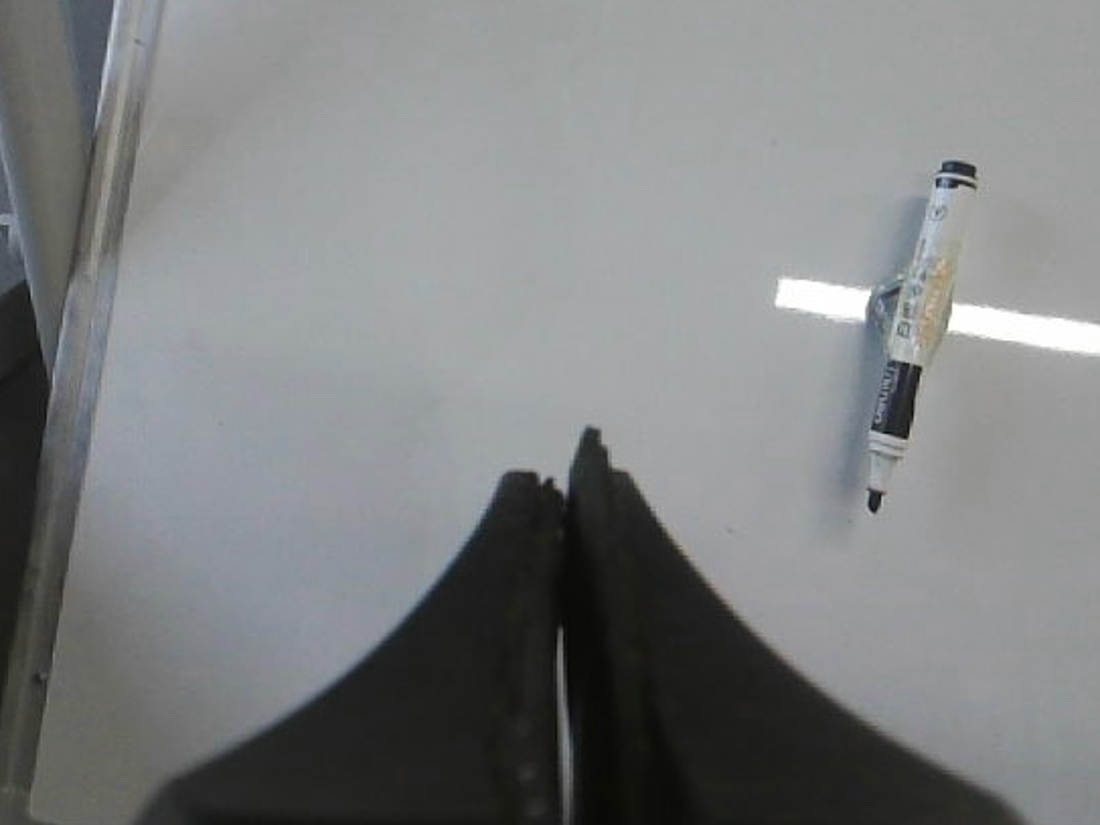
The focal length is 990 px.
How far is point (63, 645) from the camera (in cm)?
42.6
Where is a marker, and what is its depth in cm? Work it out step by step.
Pixel: (918, 321)
Edge pixels: (867, 486), (968, 165)
Span in the image = sqrt((968 - 867)^2 + (486 - 165)^2) = 337 px
True span: about 12.6 cm
Distance = focal length * true span / span in the image = 990 * 12.6 / 337 = 37.0 cm
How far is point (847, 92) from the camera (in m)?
0.40
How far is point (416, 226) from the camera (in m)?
0.42
